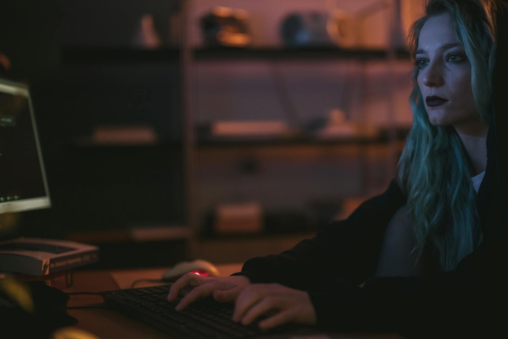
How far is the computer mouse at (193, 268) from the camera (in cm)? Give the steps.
Edge pixels: (161, 277), (218, 272)
Real size ≈ 13.9 cm
Size in the image = √((218 − 161)² + (277 − 272)²) = 57 px
Focal length ≈ 480 px
Distance = focal length × real size / size in the image = 480 × 13.9 / 57 = 117.1 cm
